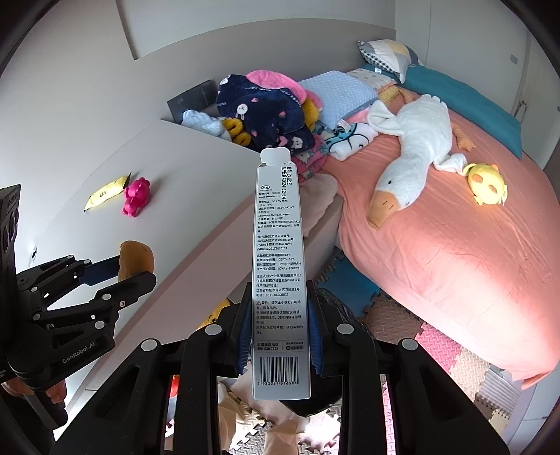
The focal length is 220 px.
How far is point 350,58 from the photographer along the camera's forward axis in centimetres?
101.6

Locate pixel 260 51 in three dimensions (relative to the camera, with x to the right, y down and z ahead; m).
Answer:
(-0.076, -0.713, 0.602)

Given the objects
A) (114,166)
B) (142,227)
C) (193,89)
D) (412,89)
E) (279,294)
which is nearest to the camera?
(279,294)

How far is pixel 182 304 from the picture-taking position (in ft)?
0.921

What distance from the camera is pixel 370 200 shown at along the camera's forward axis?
620 mm

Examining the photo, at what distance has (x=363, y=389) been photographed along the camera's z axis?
46 millimetres

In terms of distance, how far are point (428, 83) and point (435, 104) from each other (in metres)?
0.668

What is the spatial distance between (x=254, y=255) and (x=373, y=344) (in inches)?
2.85

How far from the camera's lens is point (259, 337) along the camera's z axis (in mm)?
94

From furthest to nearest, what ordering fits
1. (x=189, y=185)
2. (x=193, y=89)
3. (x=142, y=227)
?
(x=193, y=89) > (x=189, y=185) > (x=142, y=227)

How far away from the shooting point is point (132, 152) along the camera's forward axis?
1.371 ft

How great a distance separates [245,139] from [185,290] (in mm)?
419

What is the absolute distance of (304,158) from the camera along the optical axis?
0.592 m

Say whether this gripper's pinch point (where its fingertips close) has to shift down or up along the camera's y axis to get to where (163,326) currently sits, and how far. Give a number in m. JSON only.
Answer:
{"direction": "down", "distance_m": 0.099}

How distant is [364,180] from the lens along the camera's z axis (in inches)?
25.11

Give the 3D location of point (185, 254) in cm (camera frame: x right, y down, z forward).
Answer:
(-11.6, 2.4, 24.6)

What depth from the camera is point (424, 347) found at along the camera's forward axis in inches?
28.05

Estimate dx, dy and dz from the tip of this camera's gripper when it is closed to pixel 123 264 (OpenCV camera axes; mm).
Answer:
(-127, -13, 10)

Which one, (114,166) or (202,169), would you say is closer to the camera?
(202,169)

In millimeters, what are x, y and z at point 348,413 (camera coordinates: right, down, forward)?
(18, 48, 41)

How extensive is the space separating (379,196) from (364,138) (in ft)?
0.925

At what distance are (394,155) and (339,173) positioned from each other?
10.19 inches

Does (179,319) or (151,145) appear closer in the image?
(179,319)

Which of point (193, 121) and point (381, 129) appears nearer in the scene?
point (193, 121)

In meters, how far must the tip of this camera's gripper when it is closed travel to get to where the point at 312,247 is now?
0.534

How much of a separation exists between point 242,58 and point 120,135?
49.8cm

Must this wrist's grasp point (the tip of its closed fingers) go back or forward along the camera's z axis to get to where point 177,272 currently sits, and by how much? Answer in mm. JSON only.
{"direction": "forward", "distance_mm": 113}
